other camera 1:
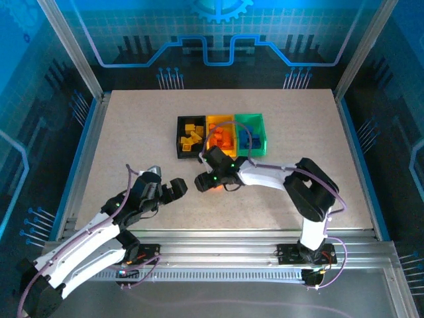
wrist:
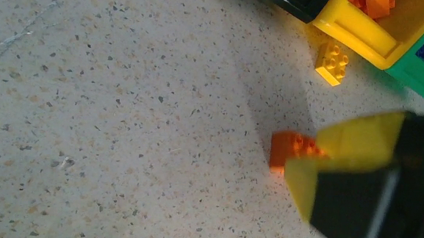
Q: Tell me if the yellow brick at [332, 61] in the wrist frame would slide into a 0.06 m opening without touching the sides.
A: yes
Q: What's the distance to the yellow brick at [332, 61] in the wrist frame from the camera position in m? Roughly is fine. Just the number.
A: 0.27
